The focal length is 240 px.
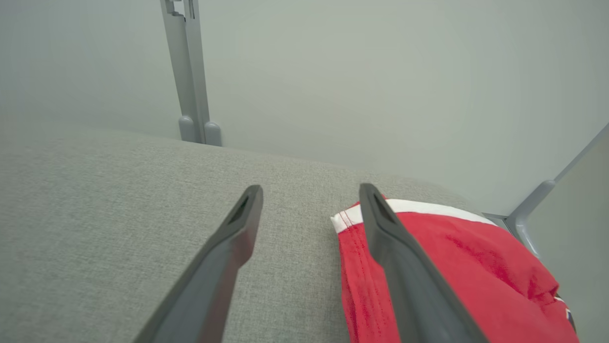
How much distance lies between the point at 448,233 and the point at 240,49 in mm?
502

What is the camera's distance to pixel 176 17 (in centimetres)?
48.4

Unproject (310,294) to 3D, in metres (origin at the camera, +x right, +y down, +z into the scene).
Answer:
(0.006, 0.099, 0.196)

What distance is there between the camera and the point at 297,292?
0.195 metres

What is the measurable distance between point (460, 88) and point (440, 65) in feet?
0.236

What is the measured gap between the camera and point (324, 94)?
1.811 ft

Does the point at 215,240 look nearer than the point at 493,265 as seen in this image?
Yes

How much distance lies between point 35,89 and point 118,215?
718 mm

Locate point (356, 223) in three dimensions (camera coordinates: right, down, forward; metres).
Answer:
(0.046, 0.046, 0.214)

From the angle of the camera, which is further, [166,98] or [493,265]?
[166,98]

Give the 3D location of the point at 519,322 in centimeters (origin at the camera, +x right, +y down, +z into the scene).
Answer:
(13.6, 9.5, 14.8)

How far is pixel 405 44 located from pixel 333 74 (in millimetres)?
149

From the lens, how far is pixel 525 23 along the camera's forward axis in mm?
432

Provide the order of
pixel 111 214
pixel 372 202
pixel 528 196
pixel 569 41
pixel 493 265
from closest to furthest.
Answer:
pixel 372 202 < pixel 493 265 < pixel 111 214 < pixel 569 41 < pixel 528 196

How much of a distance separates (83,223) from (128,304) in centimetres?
9.4

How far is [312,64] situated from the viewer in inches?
20.24

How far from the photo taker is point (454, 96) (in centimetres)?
53.0

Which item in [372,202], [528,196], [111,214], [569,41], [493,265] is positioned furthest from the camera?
[528,196]

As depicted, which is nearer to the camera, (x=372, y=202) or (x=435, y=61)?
(x=372, y=202)

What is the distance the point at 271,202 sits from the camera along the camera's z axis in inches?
10.49

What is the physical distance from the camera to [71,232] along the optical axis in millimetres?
199

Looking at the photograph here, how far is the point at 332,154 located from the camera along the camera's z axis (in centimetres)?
65.2

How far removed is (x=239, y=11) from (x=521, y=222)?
93.6 cm
